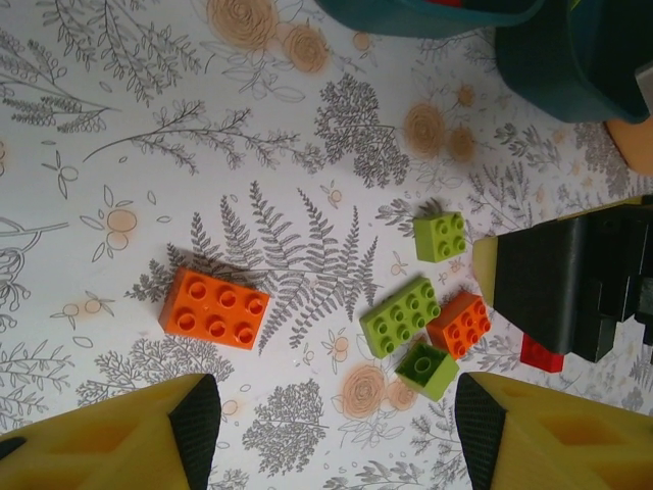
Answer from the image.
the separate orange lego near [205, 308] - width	3.1 centimetres
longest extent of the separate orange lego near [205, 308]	5.0 centimetres
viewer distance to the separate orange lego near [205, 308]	19.9 centimetres
